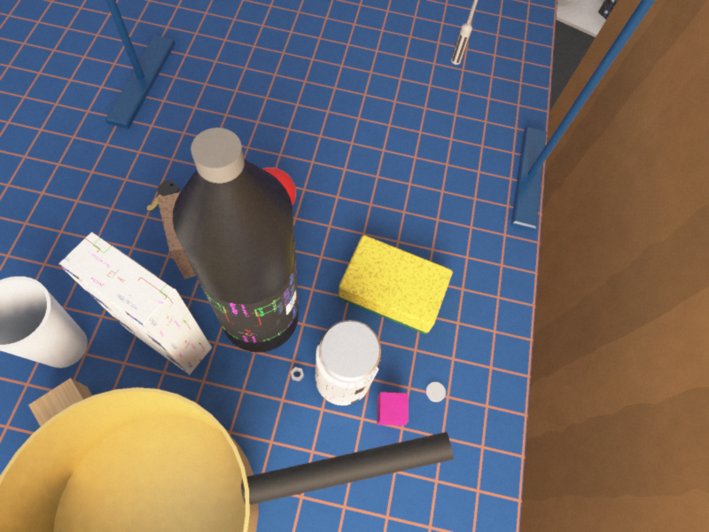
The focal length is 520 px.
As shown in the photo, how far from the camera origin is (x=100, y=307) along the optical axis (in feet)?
1.94

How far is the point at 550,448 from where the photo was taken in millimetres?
958

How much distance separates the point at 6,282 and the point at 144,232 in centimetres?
17.5

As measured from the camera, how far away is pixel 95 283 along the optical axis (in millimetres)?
418

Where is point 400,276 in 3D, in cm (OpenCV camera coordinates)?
(5.2, 1.2, 59.6)

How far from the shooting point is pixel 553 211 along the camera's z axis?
1.24 metres

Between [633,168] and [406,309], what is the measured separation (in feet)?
1.83

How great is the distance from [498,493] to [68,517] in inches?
16.67

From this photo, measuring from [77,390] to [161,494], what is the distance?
5.14 inches

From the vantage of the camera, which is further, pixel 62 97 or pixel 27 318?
pixel 62 97

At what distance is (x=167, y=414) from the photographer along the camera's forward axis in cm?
54.2

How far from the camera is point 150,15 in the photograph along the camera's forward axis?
77.8 cm

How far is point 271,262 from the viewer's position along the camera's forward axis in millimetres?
392

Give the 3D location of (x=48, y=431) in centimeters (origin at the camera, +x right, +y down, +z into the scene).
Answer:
(-25.4, 13.7, 43.5)

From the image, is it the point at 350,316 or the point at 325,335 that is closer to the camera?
the point at 325,335

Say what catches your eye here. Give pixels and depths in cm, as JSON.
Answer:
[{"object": "key", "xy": [164, 191], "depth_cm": 65.4}, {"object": "screwdriver", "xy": [463, 38], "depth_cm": 53.1}, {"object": "cube", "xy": [393, 409], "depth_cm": 54.0}, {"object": "bottle", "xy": [239, 242], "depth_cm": 36.1}]

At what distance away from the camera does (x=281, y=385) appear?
1.871 ft

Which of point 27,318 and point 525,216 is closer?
point 27,318
